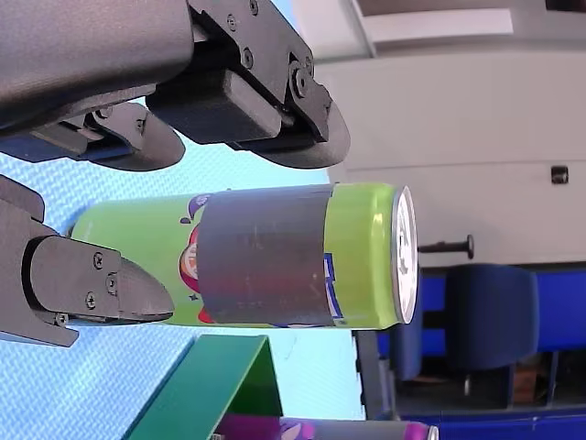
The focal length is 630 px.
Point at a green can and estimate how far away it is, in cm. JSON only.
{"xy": [322, 256], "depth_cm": 21.5}
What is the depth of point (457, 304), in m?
2.316
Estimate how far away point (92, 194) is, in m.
0.282
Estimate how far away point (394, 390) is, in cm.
296.9
